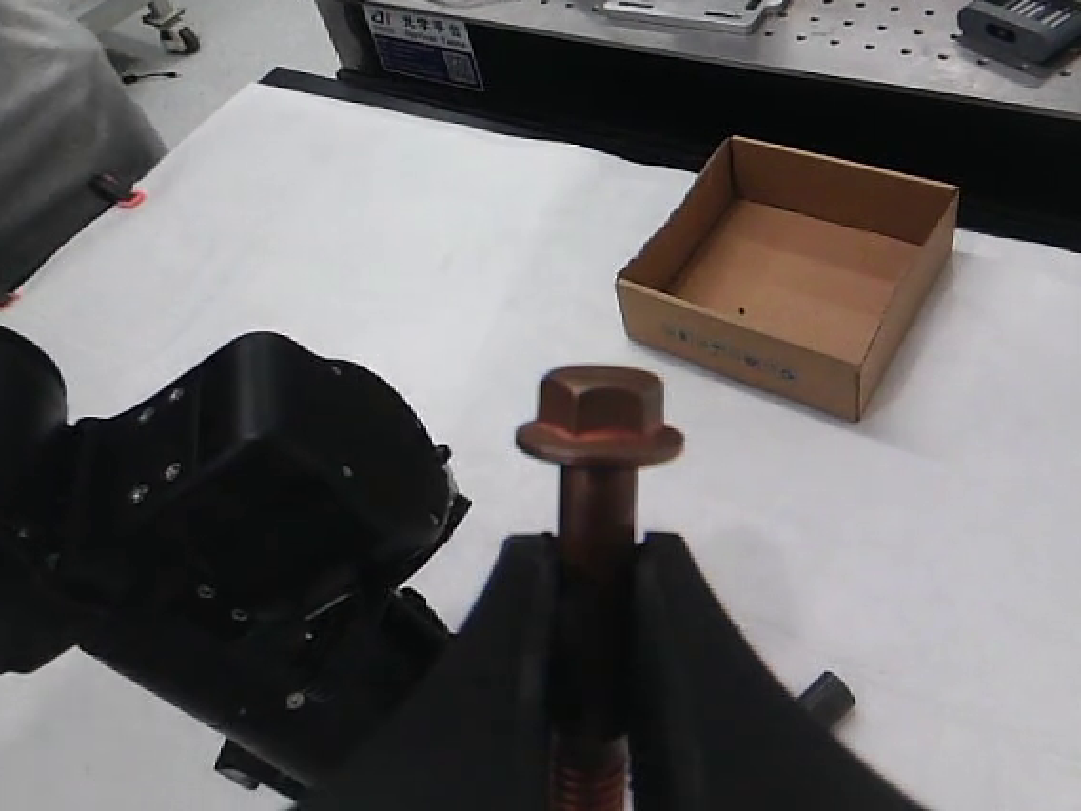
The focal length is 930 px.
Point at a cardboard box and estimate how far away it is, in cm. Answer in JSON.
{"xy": [796, 263], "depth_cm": 58.9}
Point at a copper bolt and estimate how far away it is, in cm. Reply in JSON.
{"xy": [602, 429], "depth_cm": 10.4}
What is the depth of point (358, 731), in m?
0.274
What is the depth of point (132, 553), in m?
0.226
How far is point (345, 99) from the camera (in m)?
0.829
